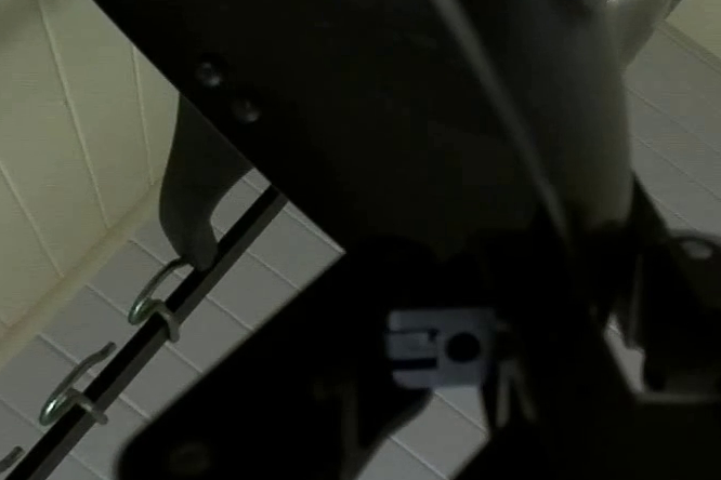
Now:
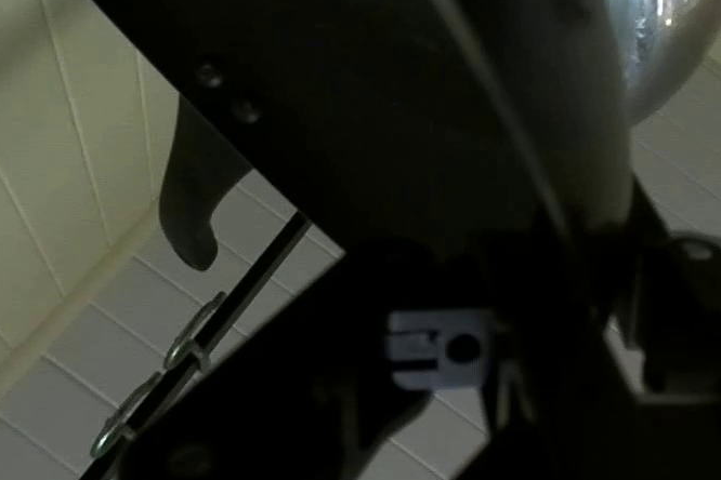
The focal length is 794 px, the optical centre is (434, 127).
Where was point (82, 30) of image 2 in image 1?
[75, 12]
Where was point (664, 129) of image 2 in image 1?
[666, 127]
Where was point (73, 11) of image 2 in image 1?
out of view
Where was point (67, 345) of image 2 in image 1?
[62, 325]
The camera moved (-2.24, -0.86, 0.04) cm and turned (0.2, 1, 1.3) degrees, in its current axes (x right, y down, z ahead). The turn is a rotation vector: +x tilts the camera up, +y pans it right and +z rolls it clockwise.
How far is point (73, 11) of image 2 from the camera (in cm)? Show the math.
In image 1: out of view, so can't triangulate
Depth ≈ 61.4 cm
